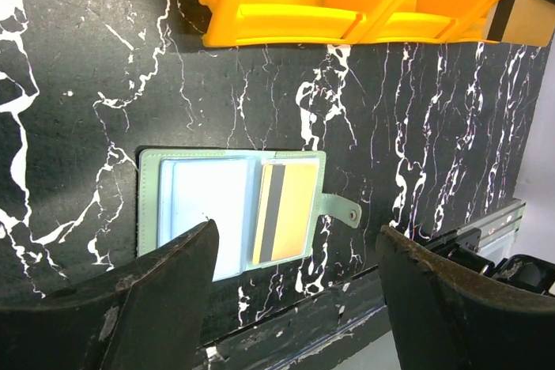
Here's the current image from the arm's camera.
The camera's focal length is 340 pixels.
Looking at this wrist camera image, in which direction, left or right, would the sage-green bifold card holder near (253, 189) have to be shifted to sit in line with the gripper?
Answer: right
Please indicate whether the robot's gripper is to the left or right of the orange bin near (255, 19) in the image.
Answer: right
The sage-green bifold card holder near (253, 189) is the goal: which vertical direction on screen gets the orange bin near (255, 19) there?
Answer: down
